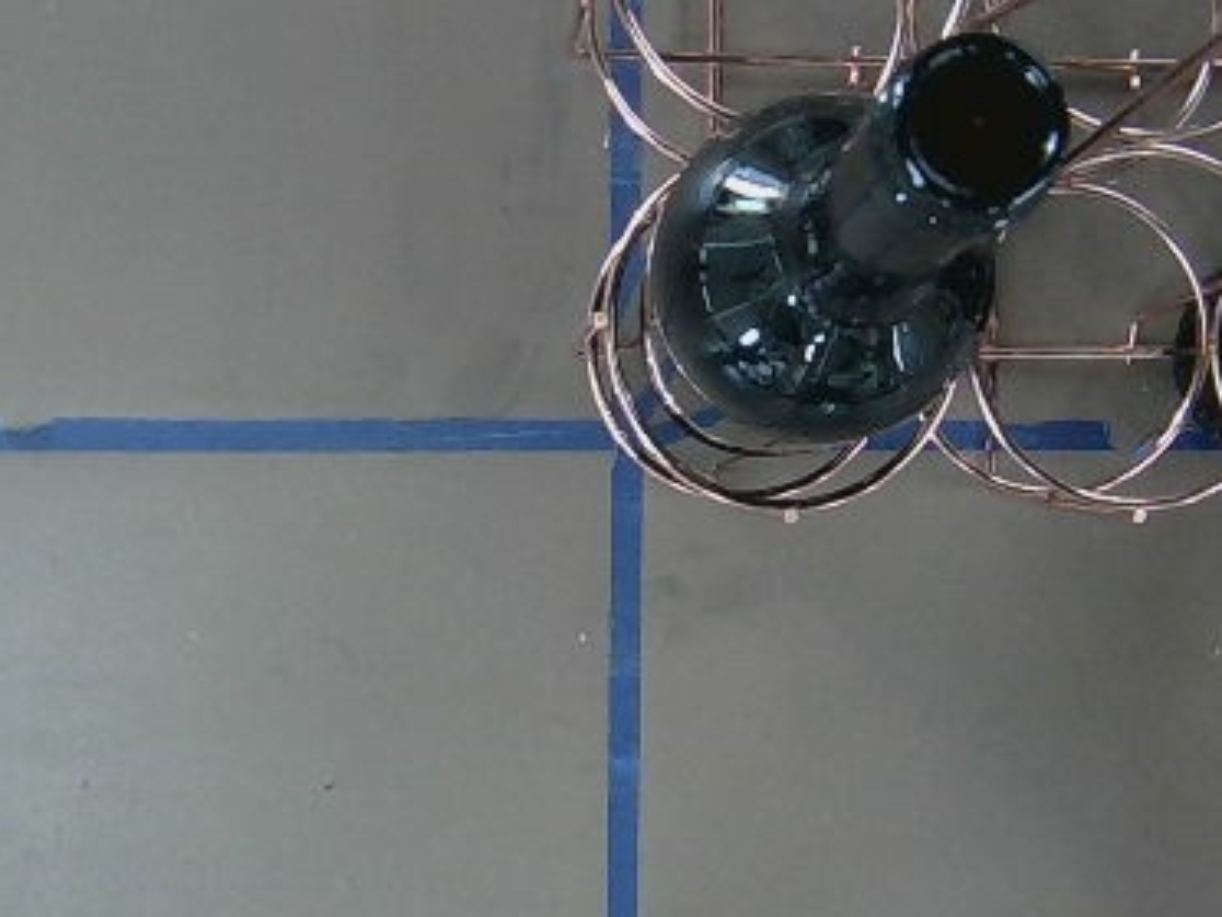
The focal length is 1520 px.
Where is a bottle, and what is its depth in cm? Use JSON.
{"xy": [819, 261], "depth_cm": 27.8}
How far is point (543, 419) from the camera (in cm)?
46.5
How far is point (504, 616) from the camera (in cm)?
47.0
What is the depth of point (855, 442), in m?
0.318
